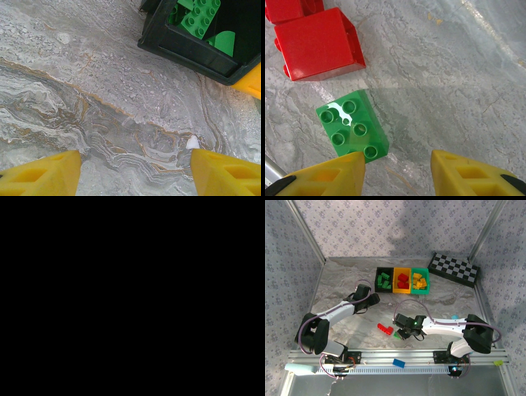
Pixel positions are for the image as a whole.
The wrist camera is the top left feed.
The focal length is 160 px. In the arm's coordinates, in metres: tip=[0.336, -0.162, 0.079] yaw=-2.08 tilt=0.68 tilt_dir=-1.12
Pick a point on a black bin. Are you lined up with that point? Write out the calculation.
Black bin: at (191, 53)
Spot straight below the gripper: (106, 141)
Offset right in the image: about 0.072 m
Offset up in the image: about 0.083 m
Image right, in the arm's axes = (cos(yaw), sin(yaw)) = (cos(-2.08), sin(-2.08)) = (-0.487, -0.873)
Image up, in the arm's axes = (-sin(yaw), cos(yaw)) = (0.873, -0.487)
Move = offset right * image right + offset up * image up = 0.072 * (-0.487, -0.873) + 0.083 * (0.873, -0.487) = (0.037, -0.103) m
New position = tip + move = (0.336, -0.162) + (0.037, -0.103) = (0.373, -0.265) m
Length of the move = sqrt(0.037^2 + (-0.103)^2) = 0.109 m
Lined up (within 0.02 m)? 0.109 >= 0.02, so no
